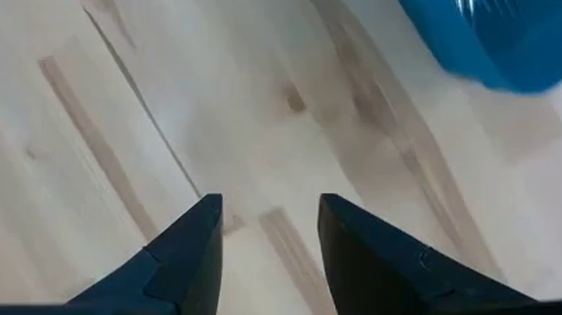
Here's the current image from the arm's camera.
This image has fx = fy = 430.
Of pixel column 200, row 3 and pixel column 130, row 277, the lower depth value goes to pixel column 130, row 277.
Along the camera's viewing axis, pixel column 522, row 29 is 26.9 cm out.
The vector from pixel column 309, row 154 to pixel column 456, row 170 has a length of 9.3 cm.
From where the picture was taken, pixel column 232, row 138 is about 26.9 cm away.
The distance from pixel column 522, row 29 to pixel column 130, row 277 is 28.1 cm.
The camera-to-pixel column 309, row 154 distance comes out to 27.4 cm.
